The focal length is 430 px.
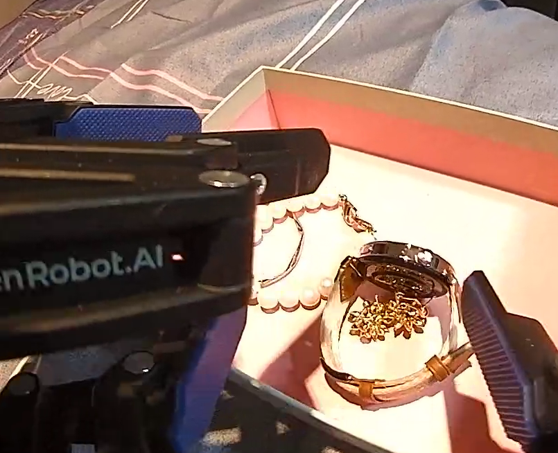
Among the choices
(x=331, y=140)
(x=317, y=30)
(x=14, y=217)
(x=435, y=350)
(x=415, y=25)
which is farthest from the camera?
(x=317, y=30)

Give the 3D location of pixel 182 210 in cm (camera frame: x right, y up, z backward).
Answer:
(-1.3, 0.2, -5.6)

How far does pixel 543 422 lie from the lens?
0.06 meters

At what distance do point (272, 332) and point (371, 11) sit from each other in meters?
0.27

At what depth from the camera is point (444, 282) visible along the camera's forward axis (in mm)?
147

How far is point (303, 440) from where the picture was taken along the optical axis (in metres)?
0.15

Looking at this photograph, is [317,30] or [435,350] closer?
[435,350]

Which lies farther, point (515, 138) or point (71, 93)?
point (71, 93)

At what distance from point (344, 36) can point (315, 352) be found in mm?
244

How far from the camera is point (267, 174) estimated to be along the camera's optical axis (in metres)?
0.10

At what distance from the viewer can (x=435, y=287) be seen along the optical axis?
15.2 cm

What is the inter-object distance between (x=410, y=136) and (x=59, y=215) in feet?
0.63

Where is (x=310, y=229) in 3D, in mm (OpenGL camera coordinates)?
(16, -2, -216)

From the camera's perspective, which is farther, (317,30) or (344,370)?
(317,30)

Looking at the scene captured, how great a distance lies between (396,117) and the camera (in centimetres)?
20.3

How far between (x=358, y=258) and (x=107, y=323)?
0.400ft

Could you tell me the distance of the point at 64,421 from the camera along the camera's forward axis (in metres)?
0.07

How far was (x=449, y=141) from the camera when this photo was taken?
195 mm

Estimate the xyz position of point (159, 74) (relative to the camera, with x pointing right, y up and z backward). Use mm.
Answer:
(-100, 118, -319)

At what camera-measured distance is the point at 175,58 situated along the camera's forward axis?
0.32 m

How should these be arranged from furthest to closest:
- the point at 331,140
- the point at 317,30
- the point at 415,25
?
the point at 317,30, the point at 415,25, the point at 331,140

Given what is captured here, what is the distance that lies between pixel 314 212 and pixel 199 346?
5.86 inches

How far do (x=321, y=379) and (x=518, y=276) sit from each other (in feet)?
0.32
